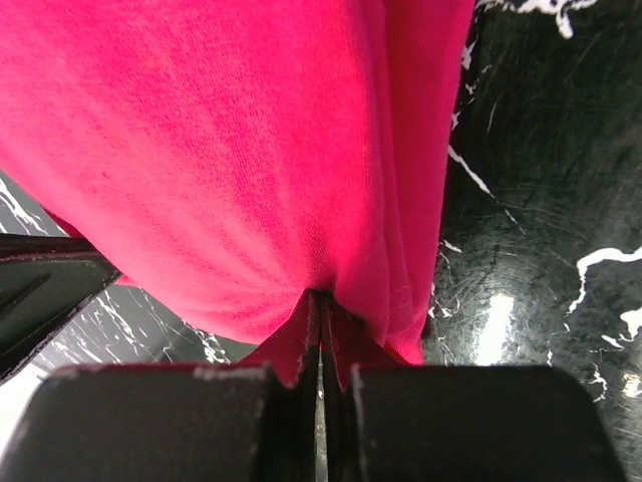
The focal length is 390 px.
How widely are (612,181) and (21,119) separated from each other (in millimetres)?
173

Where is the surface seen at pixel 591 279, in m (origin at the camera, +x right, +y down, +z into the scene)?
(0.068, 0.009, 0.099)

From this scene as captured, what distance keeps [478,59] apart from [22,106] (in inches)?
5.46

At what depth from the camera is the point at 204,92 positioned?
9.8 cm

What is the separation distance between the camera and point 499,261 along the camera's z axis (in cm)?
10.8

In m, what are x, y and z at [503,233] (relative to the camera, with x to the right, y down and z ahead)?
(0.047, -0.003, 0.102)

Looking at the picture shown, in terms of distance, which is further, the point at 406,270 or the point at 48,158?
the point at 48,158

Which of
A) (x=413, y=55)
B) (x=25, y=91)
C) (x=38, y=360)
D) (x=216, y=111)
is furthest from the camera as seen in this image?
(x=38, y=360)

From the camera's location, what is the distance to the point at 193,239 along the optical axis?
137 mm

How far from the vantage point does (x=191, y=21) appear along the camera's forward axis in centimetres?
8.8

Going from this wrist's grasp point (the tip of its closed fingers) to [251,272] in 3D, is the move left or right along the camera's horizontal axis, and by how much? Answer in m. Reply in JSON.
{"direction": "left", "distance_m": 0.023}

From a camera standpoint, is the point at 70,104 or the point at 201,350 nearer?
the point at 70,104

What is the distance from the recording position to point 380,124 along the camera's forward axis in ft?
0.288

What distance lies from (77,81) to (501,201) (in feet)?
0.400

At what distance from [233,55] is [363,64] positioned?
0.102 ft

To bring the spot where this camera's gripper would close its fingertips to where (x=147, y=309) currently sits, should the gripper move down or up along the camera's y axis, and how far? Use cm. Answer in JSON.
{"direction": "down", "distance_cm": 2.2}

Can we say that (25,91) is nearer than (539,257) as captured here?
No

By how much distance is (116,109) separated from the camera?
11.3cm

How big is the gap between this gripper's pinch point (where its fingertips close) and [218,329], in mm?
54

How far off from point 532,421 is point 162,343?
29.1cm

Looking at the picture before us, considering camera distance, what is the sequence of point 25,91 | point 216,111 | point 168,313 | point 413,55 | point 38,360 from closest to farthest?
point 413,55 < point 216,111 < point 25,91 < point 168,313 < point 38,360

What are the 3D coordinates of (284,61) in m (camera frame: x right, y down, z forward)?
(-0.009, -0.040, 0.084)

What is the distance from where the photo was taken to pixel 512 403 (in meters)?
0.033

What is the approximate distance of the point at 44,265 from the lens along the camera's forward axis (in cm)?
17.4

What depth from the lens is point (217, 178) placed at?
0.113m

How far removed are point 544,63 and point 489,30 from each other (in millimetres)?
12

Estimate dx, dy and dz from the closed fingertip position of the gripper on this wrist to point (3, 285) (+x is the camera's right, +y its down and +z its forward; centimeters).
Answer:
(-13.6, -0.2, 1.7)
